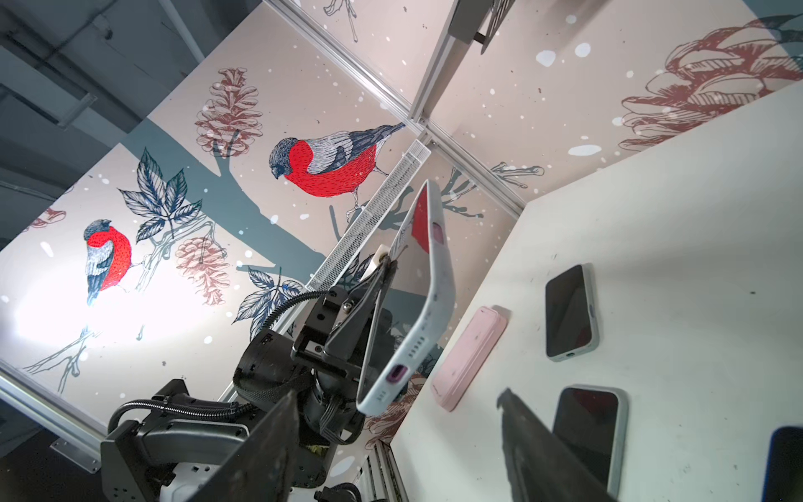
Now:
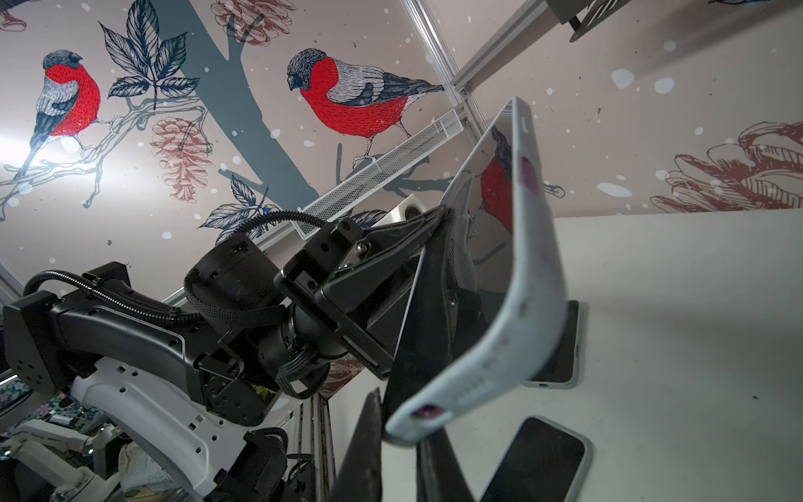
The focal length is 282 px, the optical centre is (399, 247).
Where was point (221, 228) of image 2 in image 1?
[251, 317]
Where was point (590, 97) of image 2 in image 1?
[527, 83]
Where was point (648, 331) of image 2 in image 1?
[648, 268]
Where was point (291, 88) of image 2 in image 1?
[277, 177]
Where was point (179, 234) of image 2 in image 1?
[218, 335]
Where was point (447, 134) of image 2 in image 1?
[420, 160]
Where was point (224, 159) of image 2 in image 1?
[238, 257]
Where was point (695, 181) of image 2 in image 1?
[649, 115]
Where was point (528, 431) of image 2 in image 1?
[567, 402]
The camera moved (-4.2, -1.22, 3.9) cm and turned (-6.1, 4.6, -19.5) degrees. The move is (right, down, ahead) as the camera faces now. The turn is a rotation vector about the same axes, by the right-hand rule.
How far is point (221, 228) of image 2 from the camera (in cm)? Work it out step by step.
In image 1: (251, 317)
Lens distortion: small
Corrected for the turn = (251, 317) rotated by (6.1, -4.6, 19.5) degrees = (212, 230)
Disparity in x = 212 − 221 = -9 px, too small to triangulate
Depth ≈ 64.3 cm
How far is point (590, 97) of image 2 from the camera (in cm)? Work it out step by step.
In image 1: (527, 83)
Lens distortion: small, but non-square pixels can throw off triangulation
Depth ≈ 52.9 cm
